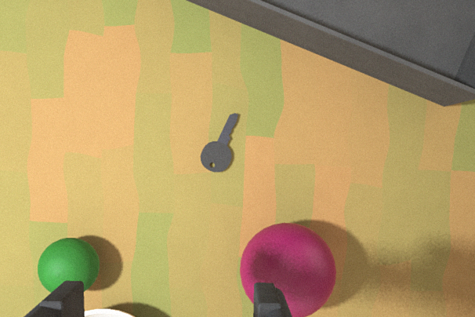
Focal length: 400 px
what's the side-to-side gap from the fingers to the key
[millimetres] No need to be exact.
=> Right 17 mm.
Gripper-frame vertical error to the key (millimetres)? No need to be exact.
=> Up 56 mm.
Relative to the gripper, how far over to the left or right is the ball seen at (x=68, y=264) (millimetres)? No need to be exact.
=> Left 86 mm.
Give the up/down error between the gripper's forward axis and the point at (x=452, y=56), measured in the wrist camera view. [millimetres] No need to be exact.
=> Up 125 mm.
What's the approach-axis offset to the ball seen at (x=290, y=266) from the fingertips (millimetres)? No need to be exact.
=> 98 mm.
What's the approach-axis offset to the key from the fingertips (millimetres)? No need to be exact.
=> 163 mm.
